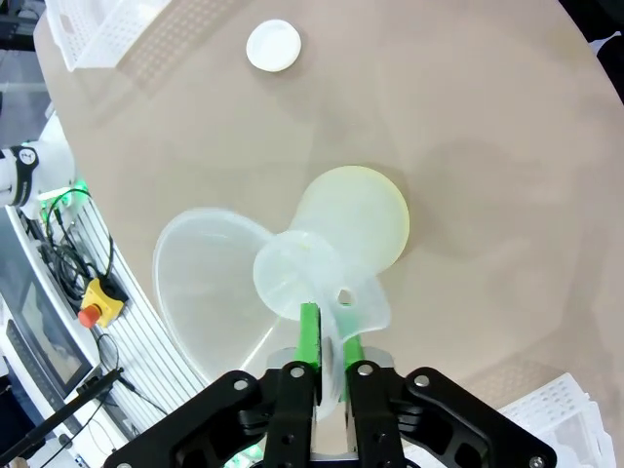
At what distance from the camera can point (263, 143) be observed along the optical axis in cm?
34.4

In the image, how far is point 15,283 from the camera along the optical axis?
2.375 ft

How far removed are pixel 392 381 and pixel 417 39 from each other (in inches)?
11.55

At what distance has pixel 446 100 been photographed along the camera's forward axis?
11.22 inches

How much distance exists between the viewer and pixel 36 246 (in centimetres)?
68.4

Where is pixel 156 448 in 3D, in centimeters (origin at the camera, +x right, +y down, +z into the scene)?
(-4.1, 5.4, 7.3)

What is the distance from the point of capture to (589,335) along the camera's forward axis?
0.285 metres

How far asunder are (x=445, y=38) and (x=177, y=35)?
0.292 meters

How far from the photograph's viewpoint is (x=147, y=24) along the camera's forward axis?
34.9cm

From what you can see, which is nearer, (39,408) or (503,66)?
(503,66)

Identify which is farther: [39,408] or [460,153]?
[39,408]

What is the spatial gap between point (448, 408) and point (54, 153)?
2.519ft

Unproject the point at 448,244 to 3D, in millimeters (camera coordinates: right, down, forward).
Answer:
(124, 7, 313)

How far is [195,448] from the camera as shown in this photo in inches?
3.14

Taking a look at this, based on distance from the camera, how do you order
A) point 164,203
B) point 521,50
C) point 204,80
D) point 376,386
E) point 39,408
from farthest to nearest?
point 39,408 > point 164,203 > point 204,80 > point 521,50 > point 376,386

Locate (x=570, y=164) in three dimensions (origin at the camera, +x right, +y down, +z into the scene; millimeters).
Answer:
(237, -67, 261)

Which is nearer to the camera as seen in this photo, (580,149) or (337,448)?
(580,149)

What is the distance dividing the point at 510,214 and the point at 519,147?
0.062 m

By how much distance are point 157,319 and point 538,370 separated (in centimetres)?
64.4

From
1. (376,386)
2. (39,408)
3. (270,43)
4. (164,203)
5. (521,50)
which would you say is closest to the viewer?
(376,386)

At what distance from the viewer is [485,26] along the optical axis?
256 millimetres

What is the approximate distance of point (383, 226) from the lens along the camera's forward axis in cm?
30.6

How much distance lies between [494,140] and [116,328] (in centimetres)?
78.3
